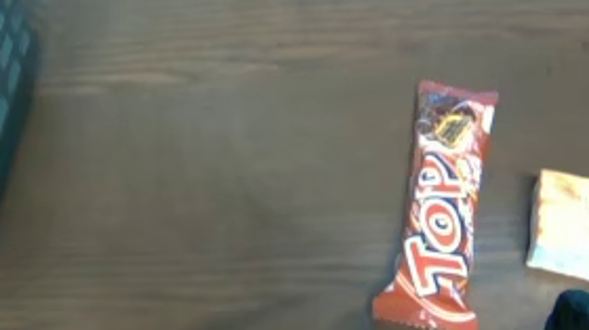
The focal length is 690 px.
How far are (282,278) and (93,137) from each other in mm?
177

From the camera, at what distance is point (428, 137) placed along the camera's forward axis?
0.439 meters

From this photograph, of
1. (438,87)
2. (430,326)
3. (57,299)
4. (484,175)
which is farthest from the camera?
(438,87)

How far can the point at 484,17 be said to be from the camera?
53.0 cm

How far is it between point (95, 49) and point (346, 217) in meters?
0.253

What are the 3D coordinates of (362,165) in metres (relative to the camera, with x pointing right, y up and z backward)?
(0.043, 0.001, -0.458)

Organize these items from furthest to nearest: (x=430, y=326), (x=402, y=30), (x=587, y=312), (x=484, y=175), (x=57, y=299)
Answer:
(x=402, y=30), (x=484, y=175), (x=57, y=299), (x=430, y=326), (x=587, y=312)

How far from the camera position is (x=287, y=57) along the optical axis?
1.701ft

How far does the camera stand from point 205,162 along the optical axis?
46.5cm

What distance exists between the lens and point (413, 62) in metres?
0.509

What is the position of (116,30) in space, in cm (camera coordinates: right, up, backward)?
(-14.9, 11.2, -55.1)

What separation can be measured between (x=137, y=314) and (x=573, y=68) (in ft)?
1.105

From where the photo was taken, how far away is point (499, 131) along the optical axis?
1.530ft

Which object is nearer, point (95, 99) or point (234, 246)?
point (234, 246)

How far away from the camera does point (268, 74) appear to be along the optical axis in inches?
20.11

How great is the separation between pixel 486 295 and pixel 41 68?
367mm

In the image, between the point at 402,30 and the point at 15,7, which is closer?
the point at 15,7

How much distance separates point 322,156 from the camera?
0.463m

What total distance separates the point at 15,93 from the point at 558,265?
359 millimetres

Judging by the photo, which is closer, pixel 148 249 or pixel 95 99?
pixel 148 249

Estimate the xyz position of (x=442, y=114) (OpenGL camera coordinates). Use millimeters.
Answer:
(93, 34, -451)

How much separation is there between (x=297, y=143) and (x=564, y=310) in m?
0.376

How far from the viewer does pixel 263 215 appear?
0.440 metres
